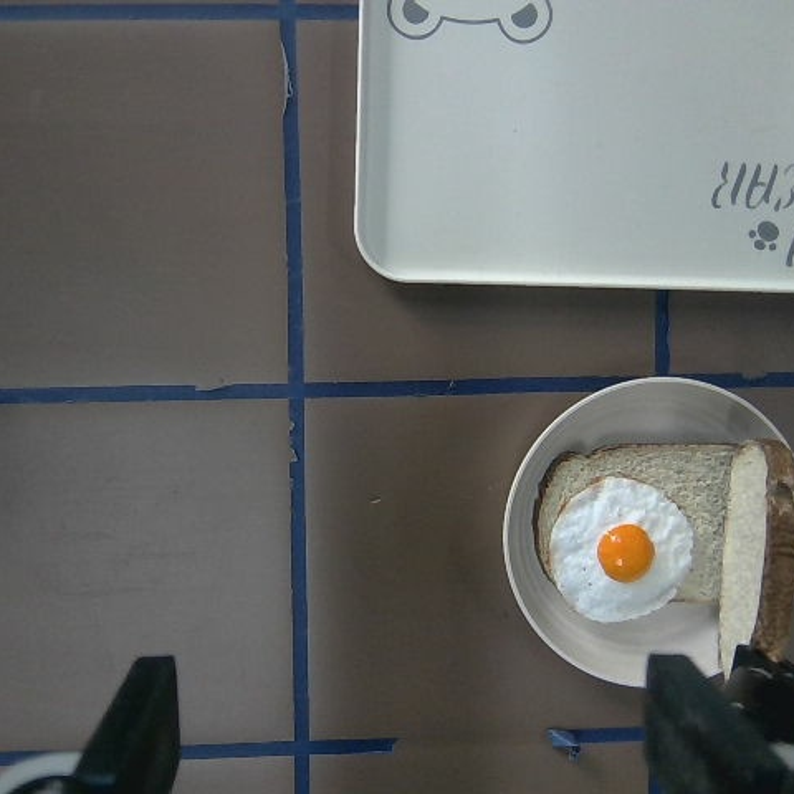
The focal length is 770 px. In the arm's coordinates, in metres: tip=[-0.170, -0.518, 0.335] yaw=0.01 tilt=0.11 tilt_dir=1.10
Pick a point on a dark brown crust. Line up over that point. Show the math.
Dark brown crust: pixel (783, 475)
Where the gripper would land: (343, 478)
Gap right in the image: about 0.240 m
Gap up in the image: about 0.007 m
Image right, in the arm's axes = (cos(yaw), sin(yaw)) = (cos(0.01), sin(0.01)) = (1.000, 0.010)
Image up, in the arm's axes = (-sin(yaw), cos(yaw)) = (-0.010, 1.000)
Move = gap right * image right + gap up * image up = 0.240 * (1.000, 0.010) + 0.007 * (-0.010, 1.000) = (0.240, 0.009) m
Target = tip + move = (-0.170, -0.518) + (0.240, 0.009) = (0.070, -0.509) m
Length of the move = sqrt(0.240^2 + 0.009^2) = 0.240 m
Lined up to begin with (within 0.02 m)? 0.240 >= 0.02, so no
